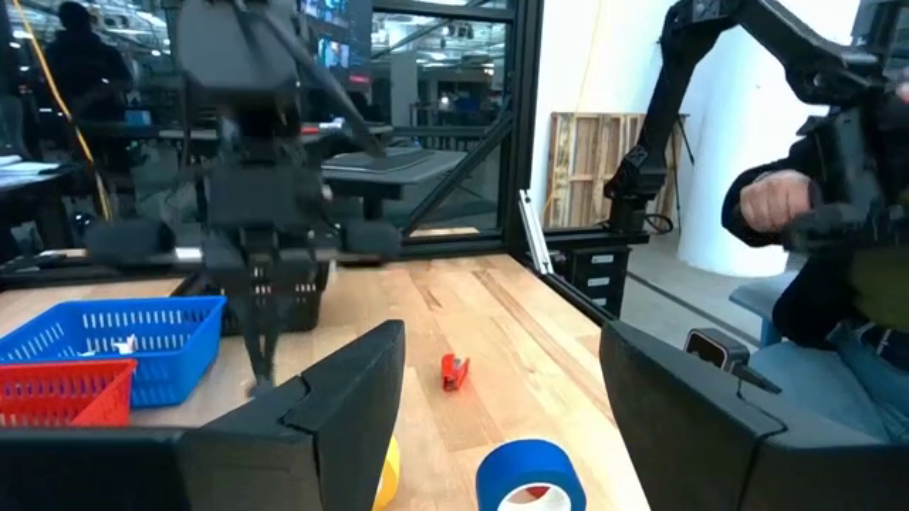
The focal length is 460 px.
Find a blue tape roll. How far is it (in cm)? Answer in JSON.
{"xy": [529, 462], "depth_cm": 26.4}
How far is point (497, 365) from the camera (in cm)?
46.8
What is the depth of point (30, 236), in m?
1.993
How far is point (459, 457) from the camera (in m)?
0.343
